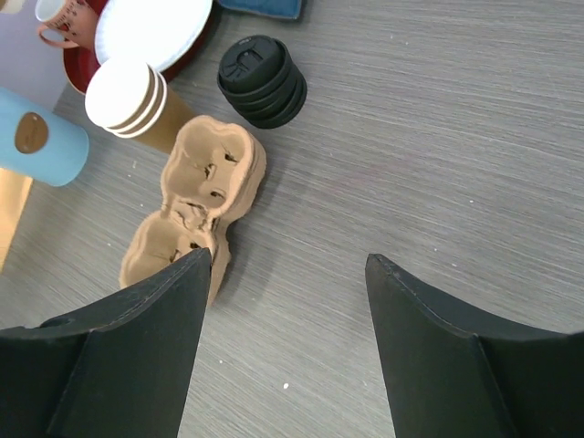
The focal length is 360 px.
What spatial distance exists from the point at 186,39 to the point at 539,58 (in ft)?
1.37

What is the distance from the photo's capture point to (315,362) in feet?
1.18

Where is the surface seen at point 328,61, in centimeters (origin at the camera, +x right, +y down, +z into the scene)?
(4.3, -19.4, 43.9)

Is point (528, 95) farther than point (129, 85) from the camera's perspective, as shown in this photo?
No

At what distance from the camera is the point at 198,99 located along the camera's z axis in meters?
0.50

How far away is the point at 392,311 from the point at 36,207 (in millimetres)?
647

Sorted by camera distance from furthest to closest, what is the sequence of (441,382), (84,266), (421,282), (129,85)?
1. (84,266)
2. (129,85)
3. (421,282)
4. (441,382)

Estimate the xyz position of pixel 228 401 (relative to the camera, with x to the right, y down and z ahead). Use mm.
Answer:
(-70, 197, 383)

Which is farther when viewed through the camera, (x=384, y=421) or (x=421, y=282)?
(x=384, y=421)

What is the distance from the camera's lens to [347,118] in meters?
0.41

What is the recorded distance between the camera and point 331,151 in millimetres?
408

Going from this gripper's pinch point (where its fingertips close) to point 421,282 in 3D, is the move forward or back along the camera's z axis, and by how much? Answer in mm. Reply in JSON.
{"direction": "back", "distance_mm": 41}

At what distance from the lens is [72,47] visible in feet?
1.98

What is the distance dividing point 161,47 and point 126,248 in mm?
304

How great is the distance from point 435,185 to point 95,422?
349mm

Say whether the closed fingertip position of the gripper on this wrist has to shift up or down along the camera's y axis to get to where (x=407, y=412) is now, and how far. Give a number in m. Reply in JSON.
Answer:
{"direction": "down", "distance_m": 0.036}

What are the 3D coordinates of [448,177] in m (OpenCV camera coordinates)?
(0.155, -0.041, 0.356)

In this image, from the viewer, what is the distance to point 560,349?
0.145ft

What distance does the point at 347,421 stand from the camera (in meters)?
0.34

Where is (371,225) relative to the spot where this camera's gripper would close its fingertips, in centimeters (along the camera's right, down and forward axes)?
(8.4, -1.0, 22.3)

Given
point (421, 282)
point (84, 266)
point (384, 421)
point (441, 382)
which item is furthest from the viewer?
point (84, 266)

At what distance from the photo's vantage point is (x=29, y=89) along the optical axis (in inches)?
25.34

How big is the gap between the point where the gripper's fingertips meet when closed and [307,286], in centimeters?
24.0

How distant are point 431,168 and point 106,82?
365mm

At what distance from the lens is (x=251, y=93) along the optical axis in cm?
38.5

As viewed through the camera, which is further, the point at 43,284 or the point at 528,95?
the point at 43,284

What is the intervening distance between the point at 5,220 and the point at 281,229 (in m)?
0.47
